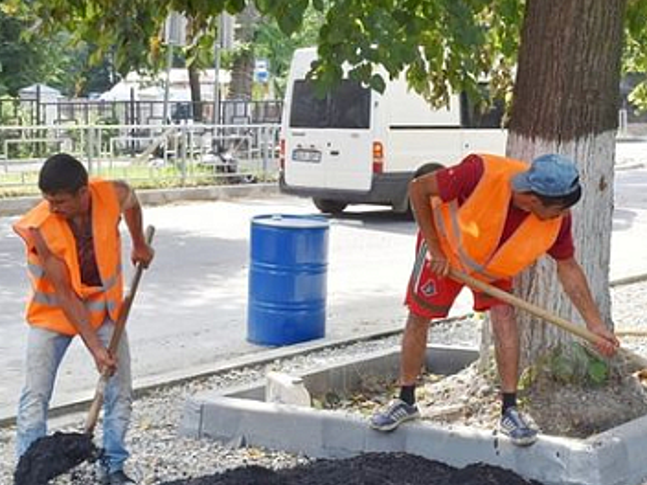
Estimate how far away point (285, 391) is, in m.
6.90
